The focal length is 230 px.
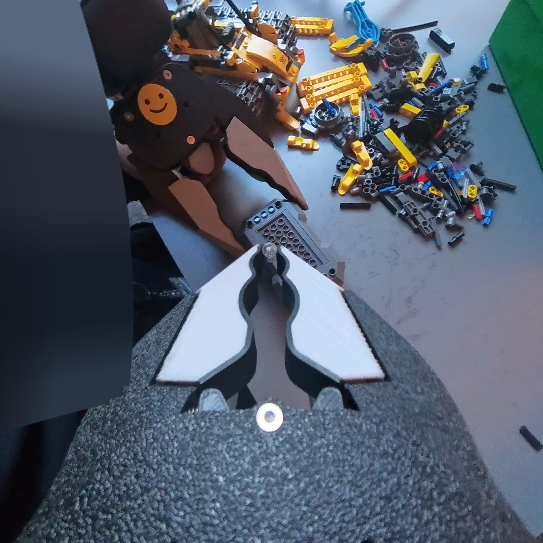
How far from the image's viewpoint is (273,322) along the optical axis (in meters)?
0.222

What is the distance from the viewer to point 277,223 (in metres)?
0.211

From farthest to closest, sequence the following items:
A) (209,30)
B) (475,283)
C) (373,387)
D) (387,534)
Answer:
(209,30), (475,283), (373,387), (387,534)

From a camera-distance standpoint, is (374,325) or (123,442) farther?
(374,325)

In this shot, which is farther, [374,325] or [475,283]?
[475,283]

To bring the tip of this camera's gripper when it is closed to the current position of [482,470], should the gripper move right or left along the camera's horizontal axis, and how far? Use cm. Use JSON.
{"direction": "right", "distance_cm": 4.4}

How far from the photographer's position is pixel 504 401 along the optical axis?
0.181m

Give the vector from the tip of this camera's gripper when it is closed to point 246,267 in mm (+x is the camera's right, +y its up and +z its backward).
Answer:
(-12, -12, 41)

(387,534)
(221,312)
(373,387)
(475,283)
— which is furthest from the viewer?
(475,283)

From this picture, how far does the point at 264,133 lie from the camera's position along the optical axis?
0.633 ft

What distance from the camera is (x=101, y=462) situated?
4.7cm

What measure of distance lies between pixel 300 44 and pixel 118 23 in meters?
0.347

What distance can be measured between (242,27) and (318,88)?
4.28 inches

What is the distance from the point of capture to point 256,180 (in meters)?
0.272

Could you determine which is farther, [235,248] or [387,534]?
[235,248]

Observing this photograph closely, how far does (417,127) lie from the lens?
240 millimetres

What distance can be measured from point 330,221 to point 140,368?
0.222 metres

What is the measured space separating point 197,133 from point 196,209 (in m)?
0.058

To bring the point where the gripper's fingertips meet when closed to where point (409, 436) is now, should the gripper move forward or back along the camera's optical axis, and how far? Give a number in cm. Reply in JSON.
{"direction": "back", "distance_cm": 10.1}

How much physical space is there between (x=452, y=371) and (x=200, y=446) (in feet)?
0.741

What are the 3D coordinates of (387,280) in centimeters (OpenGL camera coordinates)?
(11.2, -0.8, -22.0)

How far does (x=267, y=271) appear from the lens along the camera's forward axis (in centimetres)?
22.9

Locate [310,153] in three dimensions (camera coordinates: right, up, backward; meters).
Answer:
(0.047, 0.142, -0.274)

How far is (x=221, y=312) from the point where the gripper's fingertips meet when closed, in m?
0.076

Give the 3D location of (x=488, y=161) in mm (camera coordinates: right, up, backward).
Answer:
(230, 116, -242)

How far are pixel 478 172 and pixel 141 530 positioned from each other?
0.342 metres

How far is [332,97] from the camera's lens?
286 mm
